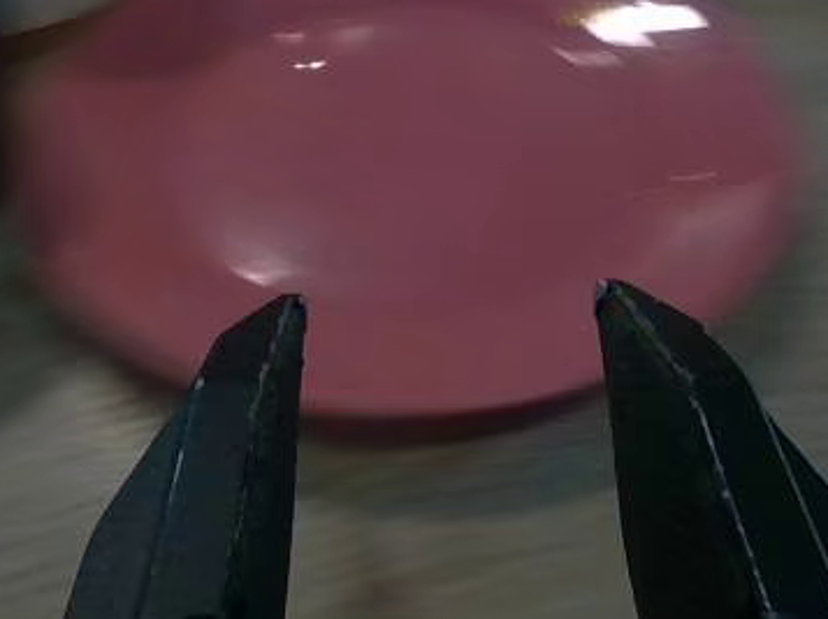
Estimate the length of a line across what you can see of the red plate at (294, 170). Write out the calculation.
Physical size ~ 20.1 cm
Opposite edges: (22, 170), (796, 170)
Apparent size = 796 - 22 = 774 px
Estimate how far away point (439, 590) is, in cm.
17.7
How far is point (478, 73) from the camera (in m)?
0.30
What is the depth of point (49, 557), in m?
0.18
